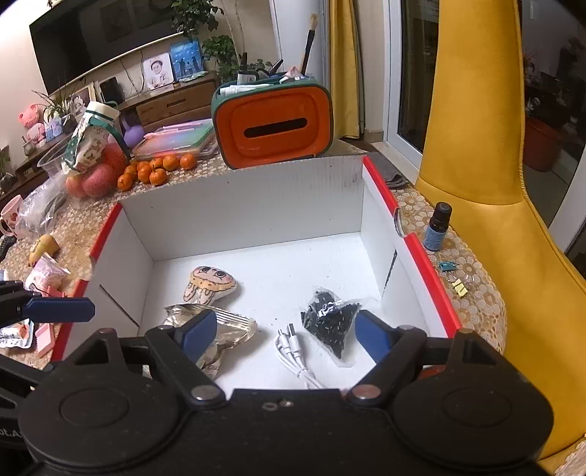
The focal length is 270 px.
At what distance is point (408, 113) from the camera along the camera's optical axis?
1314mm

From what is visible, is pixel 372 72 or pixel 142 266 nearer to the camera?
pixel 142 266

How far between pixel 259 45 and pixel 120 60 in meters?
0.99

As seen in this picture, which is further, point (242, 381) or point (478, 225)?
point (478, 225)

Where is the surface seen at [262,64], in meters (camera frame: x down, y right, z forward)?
(-1.133, -0.149, 1.395)

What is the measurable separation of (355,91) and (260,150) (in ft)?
3.99

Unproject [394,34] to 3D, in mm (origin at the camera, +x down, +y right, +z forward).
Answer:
(-1075, 536, 971)

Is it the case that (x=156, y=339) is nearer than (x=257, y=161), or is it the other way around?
(x=156, y=339)

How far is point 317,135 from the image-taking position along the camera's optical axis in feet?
1.39

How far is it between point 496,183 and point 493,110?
105mm

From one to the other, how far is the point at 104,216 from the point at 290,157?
0.38 meters

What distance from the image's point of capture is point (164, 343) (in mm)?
83

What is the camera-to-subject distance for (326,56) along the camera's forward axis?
1197 mm

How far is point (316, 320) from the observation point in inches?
9.29

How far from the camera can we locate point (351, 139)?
1535mm

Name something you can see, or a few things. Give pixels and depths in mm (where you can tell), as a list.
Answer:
- mushroom-faced toy [209, 286]: 270 mm
- white cable [293, 348]
- small bottle [438, 227]: 279 mm

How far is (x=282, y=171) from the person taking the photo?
0.27 metres

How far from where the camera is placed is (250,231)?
1.055 feet
